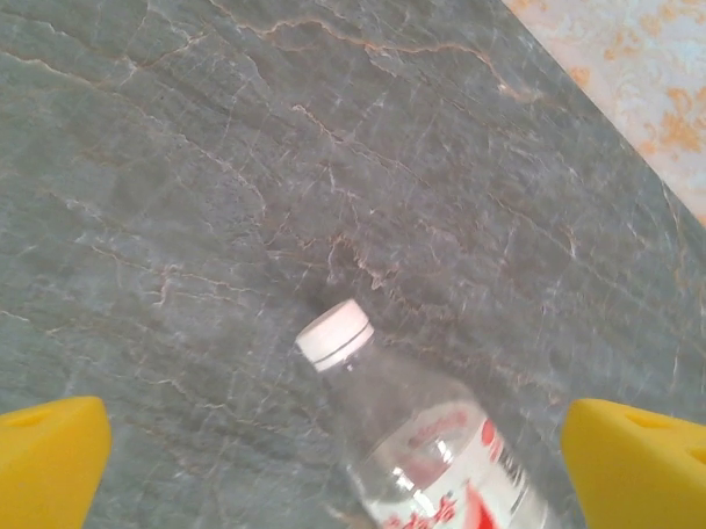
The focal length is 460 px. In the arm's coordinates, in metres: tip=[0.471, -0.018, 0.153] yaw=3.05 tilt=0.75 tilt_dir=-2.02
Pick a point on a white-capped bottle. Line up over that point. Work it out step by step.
White-capped bottle: pixel (429, 462)
Spot straight below the gripper: (250, 388)
Error right in the image ≈ 0.061 m
Error up in the image ≈ -0.027 m
Image right, in the arm's axes = (cos(yaw), sin(yaw)) = (cos(3.05), sin(3.05)) = (-0.996, 0.091)
Image up, in the arm's axes = (-sin(yaw), cos(yaw)) = (-0.091, -0.996)
Move = error right * image right + error up * image up = 0.061 * (-0.996, 0.091) + (-0.027) * (-0.091, -0.996) = (-0.058, 0.032) m
Goal = tip + move = (0.471, -0.018) + (-0.058, 0.032) = (0.413, 0.014) m
Length of the move = sqrt((-0.058)^2 + 0.032^2) = 0.066 m
Lined up before moving (within 0.02 m)? 0.066 >= 0.02, so no
